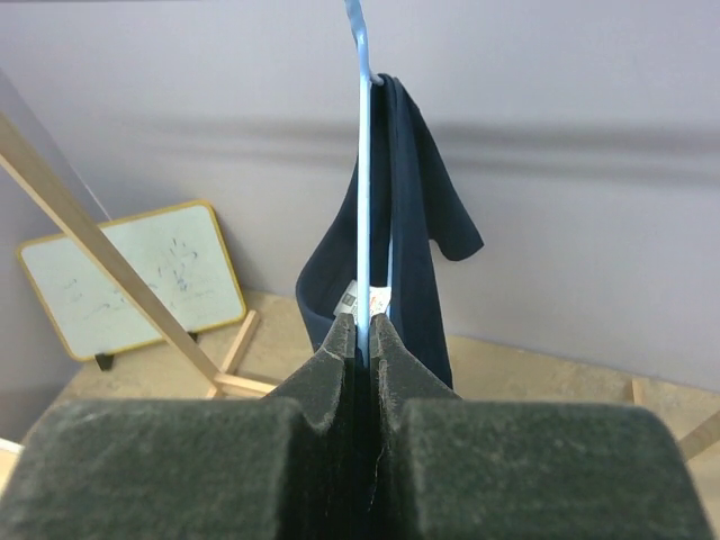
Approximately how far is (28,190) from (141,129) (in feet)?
0.96

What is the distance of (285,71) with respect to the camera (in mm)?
481

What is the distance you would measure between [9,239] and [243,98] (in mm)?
439

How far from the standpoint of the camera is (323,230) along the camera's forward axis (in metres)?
0.65

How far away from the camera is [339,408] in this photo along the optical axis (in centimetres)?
7.4

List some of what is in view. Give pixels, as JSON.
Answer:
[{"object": "hanger", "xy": [362, 169]}, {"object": "t-shirt", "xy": [411, 225]}]

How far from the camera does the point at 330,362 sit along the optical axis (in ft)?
0.33

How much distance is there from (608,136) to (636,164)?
42 millimetres

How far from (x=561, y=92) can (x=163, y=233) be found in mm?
589

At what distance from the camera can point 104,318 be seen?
2.364ft

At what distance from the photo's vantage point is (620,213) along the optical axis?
46.7cm

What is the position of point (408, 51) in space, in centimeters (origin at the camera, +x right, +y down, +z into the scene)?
(4.0, -21.5, 42.0)

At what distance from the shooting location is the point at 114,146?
661 millimetres

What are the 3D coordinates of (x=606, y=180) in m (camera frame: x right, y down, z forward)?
(0.244, -0.097, 0.446)

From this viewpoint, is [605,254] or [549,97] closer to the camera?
[549,97]

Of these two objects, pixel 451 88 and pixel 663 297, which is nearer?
pixel 451 88

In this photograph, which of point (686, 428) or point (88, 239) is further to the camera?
point (686, 428)

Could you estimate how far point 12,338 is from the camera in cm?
68.4
